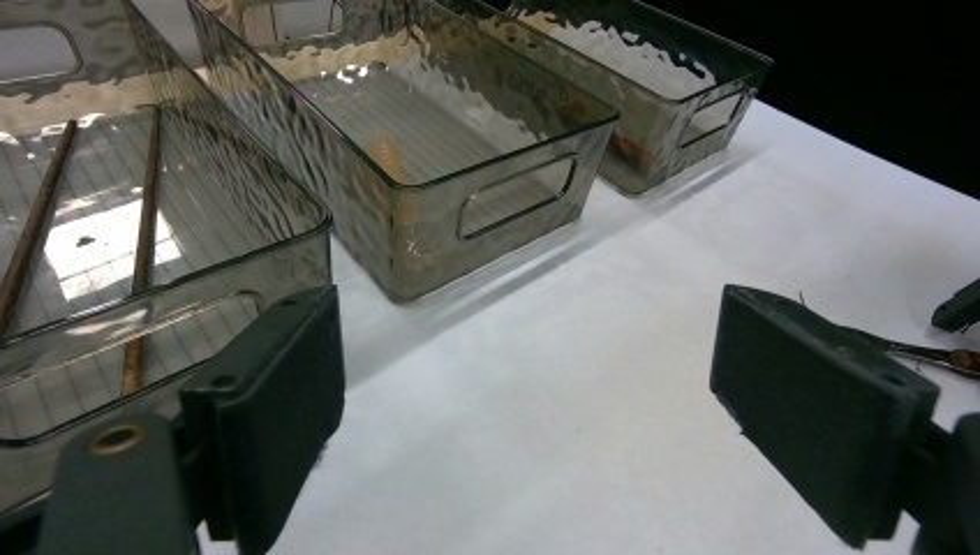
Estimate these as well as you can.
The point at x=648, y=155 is 36 mm above the table.
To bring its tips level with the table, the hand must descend 120 mm.
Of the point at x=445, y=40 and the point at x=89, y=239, the point at x=89, y=239 is lower.
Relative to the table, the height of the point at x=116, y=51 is 43 mm.
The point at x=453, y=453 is 0 mm above the table.
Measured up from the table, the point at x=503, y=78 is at 55 mm.
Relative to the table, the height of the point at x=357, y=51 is 15 mm.
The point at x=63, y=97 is 17 mm above the table.
